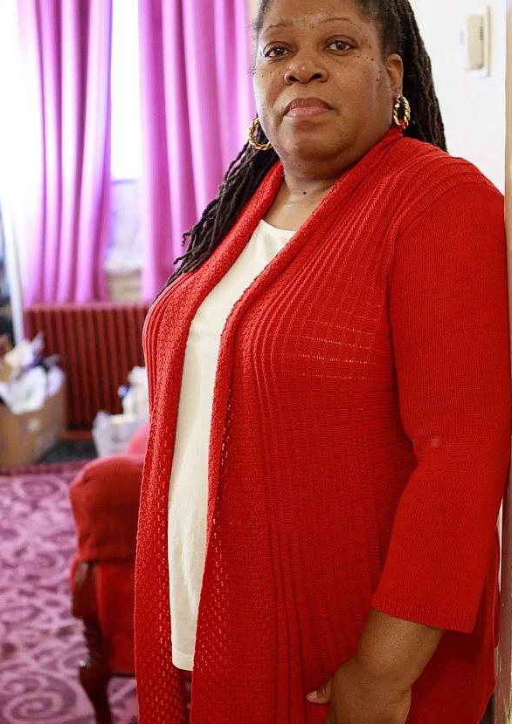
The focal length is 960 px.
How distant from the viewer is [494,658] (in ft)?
3.67

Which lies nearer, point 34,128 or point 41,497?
point 41,497

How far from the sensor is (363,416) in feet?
3.12

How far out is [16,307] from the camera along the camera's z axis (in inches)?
199

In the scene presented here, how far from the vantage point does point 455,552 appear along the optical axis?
87cm

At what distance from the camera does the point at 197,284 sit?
43.3 inches

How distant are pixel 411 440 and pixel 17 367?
3.71m

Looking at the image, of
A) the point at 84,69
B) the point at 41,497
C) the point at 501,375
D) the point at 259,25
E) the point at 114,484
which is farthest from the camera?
the point at 84,69

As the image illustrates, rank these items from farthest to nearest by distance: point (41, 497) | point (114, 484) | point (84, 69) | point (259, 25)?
point (84, 69), point (41, 497), point (114, 484), point (259, 25)

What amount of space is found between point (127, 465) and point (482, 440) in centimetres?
136

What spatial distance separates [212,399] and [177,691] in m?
0.38

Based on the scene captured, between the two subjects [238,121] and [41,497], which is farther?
[238,121]

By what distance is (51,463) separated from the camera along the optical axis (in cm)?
445

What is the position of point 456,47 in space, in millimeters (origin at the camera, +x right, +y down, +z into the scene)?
(436, -683, 2095)

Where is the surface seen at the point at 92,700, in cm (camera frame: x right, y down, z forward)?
(-37, 76, 215)

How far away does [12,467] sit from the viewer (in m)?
4.35

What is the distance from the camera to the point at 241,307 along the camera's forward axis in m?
0.98

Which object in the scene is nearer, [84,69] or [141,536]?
[141,536]

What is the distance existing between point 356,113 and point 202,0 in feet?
12.7

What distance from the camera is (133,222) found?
4.96 metres

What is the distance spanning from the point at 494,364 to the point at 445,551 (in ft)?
0.59

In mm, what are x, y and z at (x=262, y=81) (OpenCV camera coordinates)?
(8, -315, 1091)

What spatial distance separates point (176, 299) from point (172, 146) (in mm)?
3692
